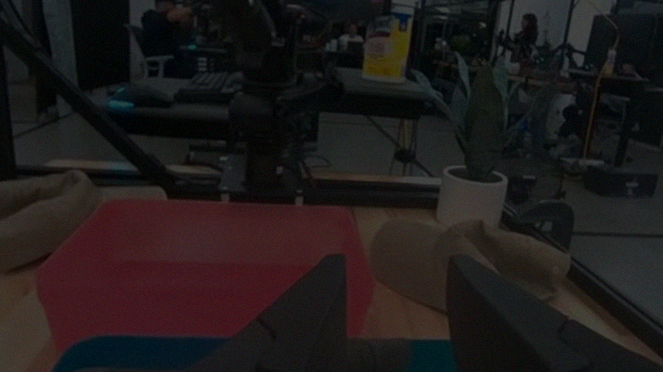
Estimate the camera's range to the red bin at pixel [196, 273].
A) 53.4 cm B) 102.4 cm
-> A
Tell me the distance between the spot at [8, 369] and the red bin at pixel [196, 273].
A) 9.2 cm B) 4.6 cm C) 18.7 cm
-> C
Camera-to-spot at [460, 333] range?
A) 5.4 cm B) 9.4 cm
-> B
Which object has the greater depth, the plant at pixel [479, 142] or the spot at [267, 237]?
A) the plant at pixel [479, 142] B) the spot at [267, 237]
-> A
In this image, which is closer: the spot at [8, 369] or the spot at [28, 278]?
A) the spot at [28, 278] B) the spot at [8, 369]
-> B
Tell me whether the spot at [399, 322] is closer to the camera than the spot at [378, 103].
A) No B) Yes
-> B
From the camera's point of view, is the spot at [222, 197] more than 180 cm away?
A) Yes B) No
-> B
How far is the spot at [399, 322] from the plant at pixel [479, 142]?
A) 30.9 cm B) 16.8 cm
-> A
